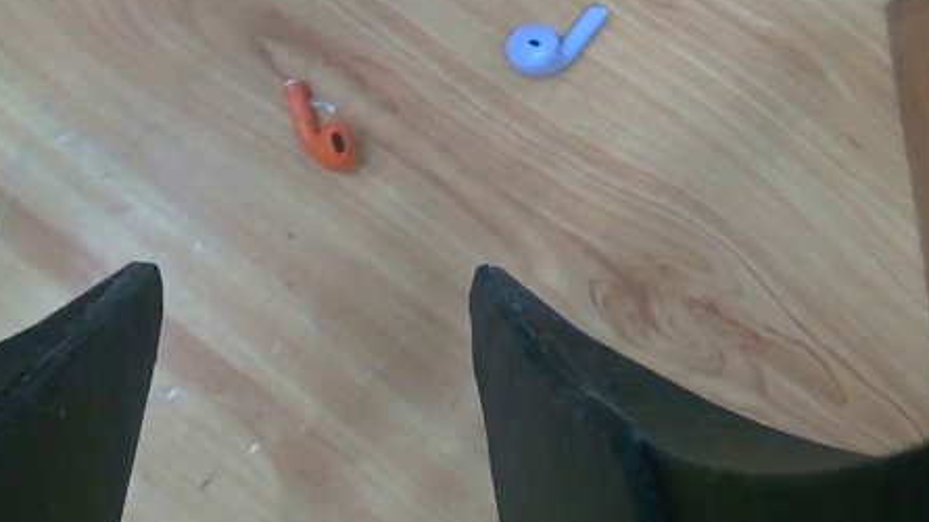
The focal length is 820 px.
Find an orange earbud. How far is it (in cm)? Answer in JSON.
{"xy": [328, 143], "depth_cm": 23.6}
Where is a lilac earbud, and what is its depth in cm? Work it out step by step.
Pixel: (537, 55)
Edges: (507, 59), (597, 32)
Size in the image = √((597 - 507)² + (59 - 32)²) = 94 px
Real size ≈ 2.9 cm
Distance = focal length · real size / size in the image = 820 · 2.9 / 94 = 25.3 cm
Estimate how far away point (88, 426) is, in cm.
10.8
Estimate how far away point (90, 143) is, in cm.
25.1
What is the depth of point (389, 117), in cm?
25.0
